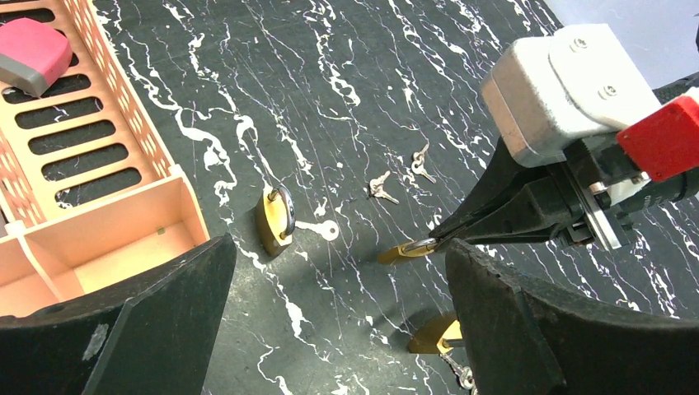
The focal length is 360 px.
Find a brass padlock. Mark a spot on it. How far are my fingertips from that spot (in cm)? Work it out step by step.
Where the fingertips would meet: pixel (337, 243), depth ≈ 14.9 cm
Brass padlock: pixel (275, 221), depth ≈ 27.8 cm
Forward = object depth - fingertip depth = 27.8 - 14.9 = 12.9 cm
Right of the fingertips ≈ -5.0 cm
Down from the fingertips ≈ -0.1 cm
Total distance = √(forward² + right² + down²) = √(12.9² + (-5.0)² + (-0.1)²) = 13.8 cm
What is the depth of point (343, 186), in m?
0.359
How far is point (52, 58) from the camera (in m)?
0.271
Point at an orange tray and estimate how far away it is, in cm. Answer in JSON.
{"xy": [73, 248], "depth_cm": 22.0}
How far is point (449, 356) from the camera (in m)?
0.336
